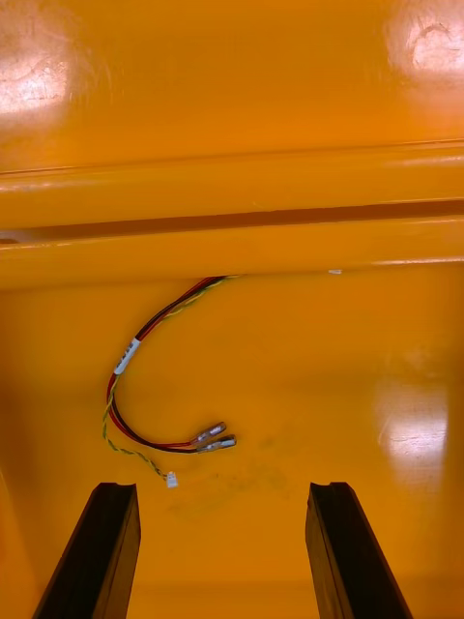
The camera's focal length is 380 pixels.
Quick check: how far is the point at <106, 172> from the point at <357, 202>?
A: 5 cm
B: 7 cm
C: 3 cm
B: 7 cm
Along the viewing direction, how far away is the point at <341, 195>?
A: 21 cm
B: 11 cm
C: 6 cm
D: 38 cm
B: 11 cm
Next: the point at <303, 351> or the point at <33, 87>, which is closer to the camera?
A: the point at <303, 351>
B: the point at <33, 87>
B: the point at <33, 87>
